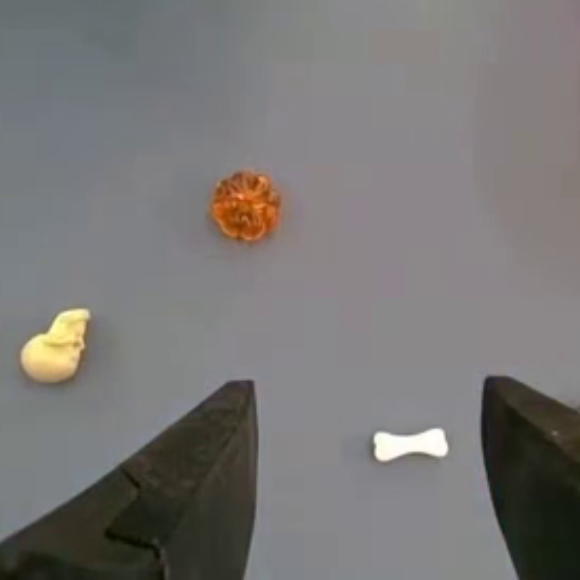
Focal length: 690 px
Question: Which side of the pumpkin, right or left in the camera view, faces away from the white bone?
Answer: left

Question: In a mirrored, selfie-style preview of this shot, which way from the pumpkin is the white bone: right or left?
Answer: left

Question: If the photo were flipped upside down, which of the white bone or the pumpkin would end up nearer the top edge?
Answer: the white bone

